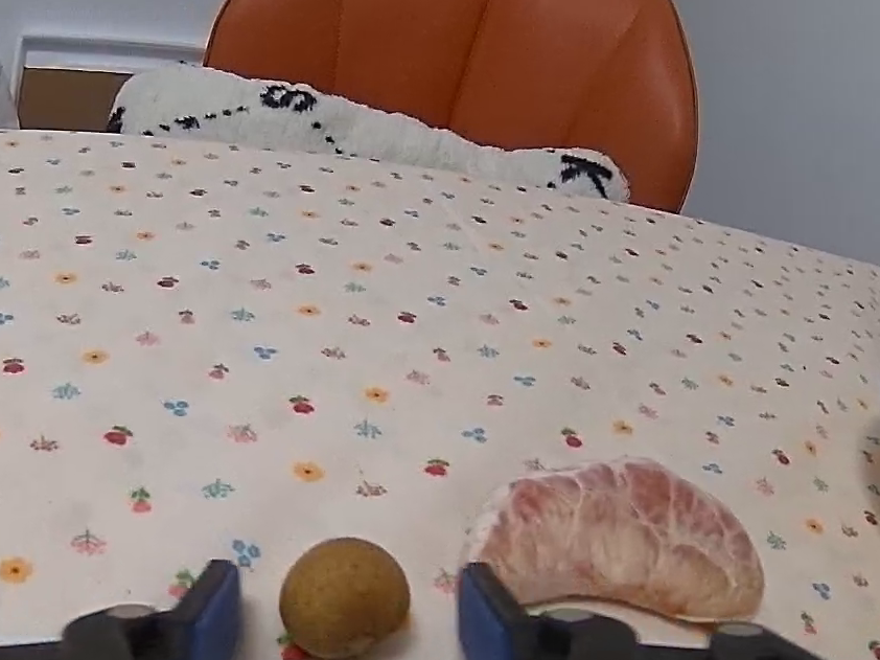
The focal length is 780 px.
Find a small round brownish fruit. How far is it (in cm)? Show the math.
Position in the image: (345, 597)
Edge pixels: (281, 617), (407, 580)
Apparent span = sqrt((407 - 281)^2 + (617 - 580)^2) = 131 px
Real span ≈ 2.8 cm
Distance from the camera = focal length * real span / apparent span = 780 * 2.8 / 131 = 16.7 cm
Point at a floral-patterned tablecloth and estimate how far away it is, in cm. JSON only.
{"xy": [155, 346], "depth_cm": 24.6}
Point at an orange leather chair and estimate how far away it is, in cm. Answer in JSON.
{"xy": [468, 43], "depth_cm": 73.9}
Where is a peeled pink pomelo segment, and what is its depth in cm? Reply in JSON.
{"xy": [625, 545], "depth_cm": 19.4}
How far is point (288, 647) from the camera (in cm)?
16.5
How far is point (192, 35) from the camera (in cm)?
147.8
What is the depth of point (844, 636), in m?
0.197
